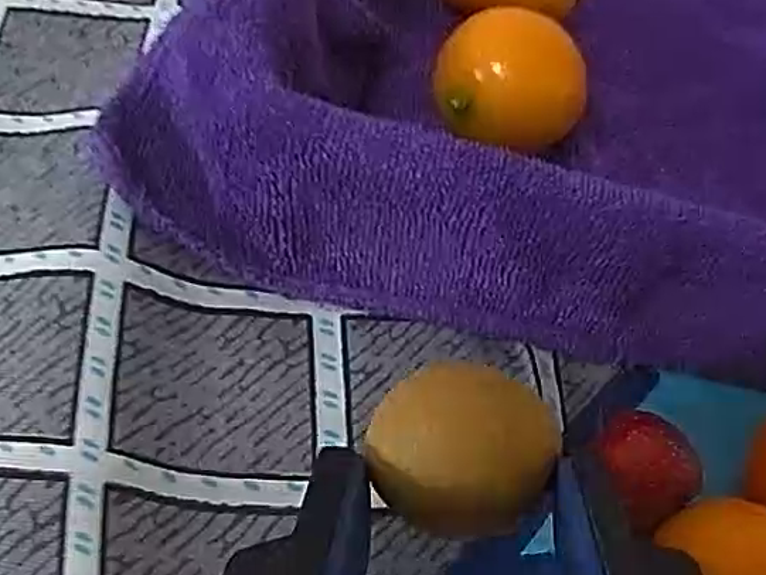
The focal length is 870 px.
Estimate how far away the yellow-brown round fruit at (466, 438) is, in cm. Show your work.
Actual size ~ 2.5 cm
Opposite edges: (421, 530), (500, 372)
Apparent size = sqrt((500 - 421)**2 + (530 - 372)**2) = 177 px
Distance = focal length * actual size / apparent size = 870 * 2.5 / 177 = 12.3 cm
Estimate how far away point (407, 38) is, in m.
0.21
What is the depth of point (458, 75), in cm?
18.2
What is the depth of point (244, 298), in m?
0.16
